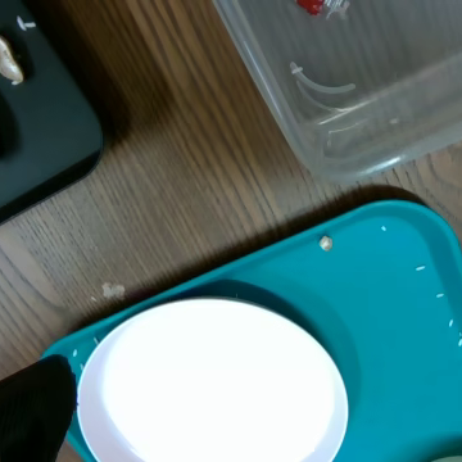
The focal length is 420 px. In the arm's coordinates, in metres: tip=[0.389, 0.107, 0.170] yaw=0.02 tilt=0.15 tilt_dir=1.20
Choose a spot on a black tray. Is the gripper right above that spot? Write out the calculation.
Black tray: at (37, 116)
Where the gripper would land: (258, 197)
Error right in the picture ≈ -0.128 m
Error up in the picture ≈ 0.050 m
Picture right, in the arm's axes = (cos(yaw), sin(yaw)) = (cos(0.02), sin(0.02)) = (1.000, 0.020)
Picture up, in the arm's axes = (-sin(yaw), cos(yaw)) = (-0.020, 1.000)
Move = error right × picture right + error up × picture up = -0.128 × (1.000, 0.020) + 0.050 × (-0.020, 1.000) = (-0.129, 0.047) m
New position = tip + move = (0.389, 0.107) + (-0.129, 0.047) = (0.260, 0.154) m
Distance to move = √((-0.129)² + 0.047²) = 0.137 m
Lined up (within 0.02 m)? 0.137 ≥ 0.02, so no
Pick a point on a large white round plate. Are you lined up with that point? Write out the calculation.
Large white round plate: at (212, 385)
Where the gripper would land: (258, 197)
Error right in the picture ≈ -0.034 m
Error up in the picture ≈ -0.137 m
Picture right, in the arm's axes = (cos(yaw), sin(yaw)) = (cos(0.02), sin(0.02)) = (1.000, 0.020)
Picture up, in the arm's axes = (-sin(yaw), cos(yaw)) = (-0.020, 1.000)
Move = error right × picture right + error up × picture up = -0.034 × (1.000, 0.020) + (-0.137) × (-0.020, 1.000) = (-0.031, -0.138) m
New position = tip + move = (0.389, 0.107) + (-0.031, -0.138) = (0.358, -0.031) m
Distance to move = √((-0.031)² + (-0.138)²) = 0.141 m
Lined up (within 0.02 m)? 0.141 ≥ 0.02, so no
